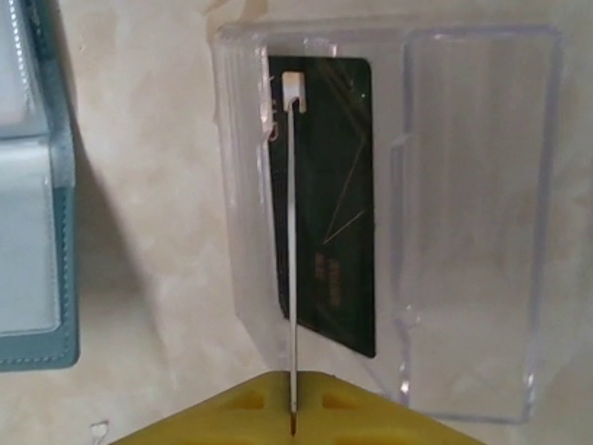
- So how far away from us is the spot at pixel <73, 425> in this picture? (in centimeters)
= 23.3
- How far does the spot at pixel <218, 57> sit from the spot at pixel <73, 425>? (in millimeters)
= 158
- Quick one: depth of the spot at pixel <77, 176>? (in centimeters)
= 19.6
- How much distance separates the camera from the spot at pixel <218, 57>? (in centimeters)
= 18.2
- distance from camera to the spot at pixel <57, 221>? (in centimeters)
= 18.6
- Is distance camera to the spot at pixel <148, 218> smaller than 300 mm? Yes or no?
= Yes.
